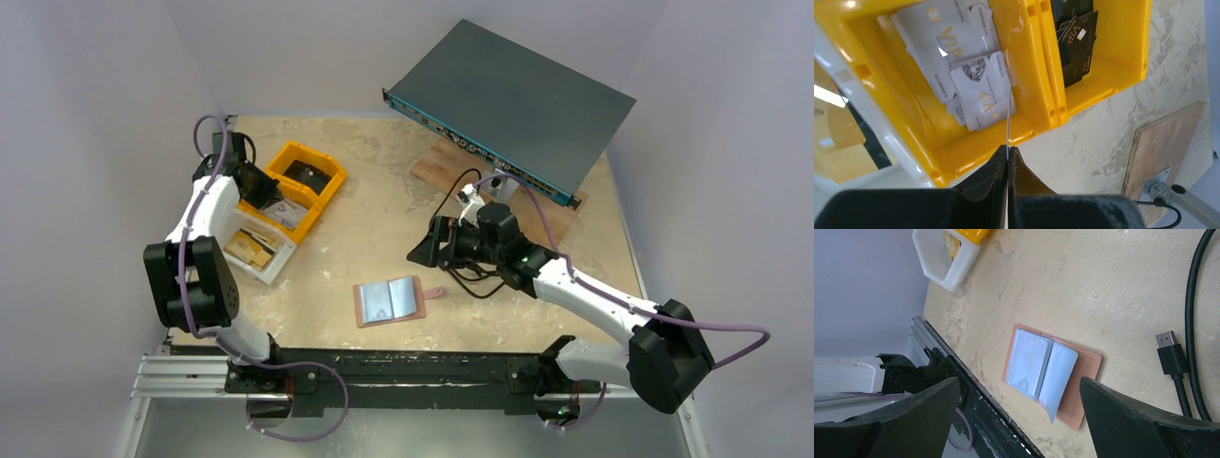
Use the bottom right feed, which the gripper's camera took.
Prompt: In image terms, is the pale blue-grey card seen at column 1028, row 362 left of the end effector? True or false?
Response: False

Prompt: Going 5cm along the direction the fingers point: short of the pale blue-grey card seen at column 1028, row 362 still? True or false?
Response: True

